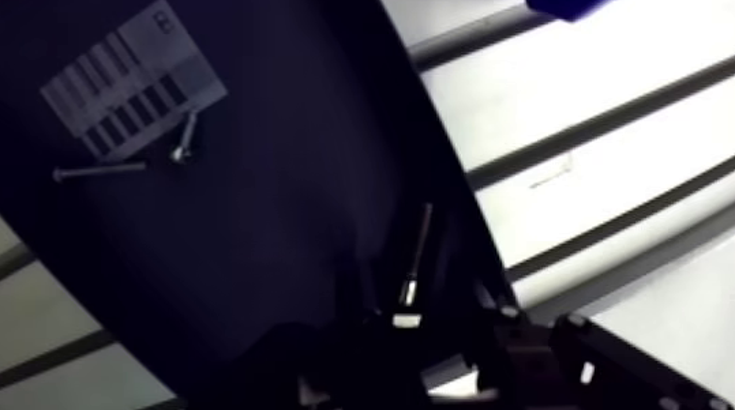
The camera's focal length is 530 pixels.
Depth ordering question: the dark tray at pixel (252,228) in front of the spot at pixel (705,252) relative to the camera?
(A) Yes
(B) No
A
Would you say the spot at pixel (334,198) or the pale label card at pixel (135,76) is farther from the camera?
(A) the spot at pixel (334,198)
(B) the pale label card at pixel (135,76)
A
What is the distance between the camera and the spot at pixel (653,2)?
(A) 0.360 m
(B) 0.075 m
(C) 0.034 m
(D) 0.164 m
D
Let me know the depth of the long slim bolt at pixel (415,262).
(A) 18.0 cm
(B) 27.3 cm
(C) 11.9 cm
A
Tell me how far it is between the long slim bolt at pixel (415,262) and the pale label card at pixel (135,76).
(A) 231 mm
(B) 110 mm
B
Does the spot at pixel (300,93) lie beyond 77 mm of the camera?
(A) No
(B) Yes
B
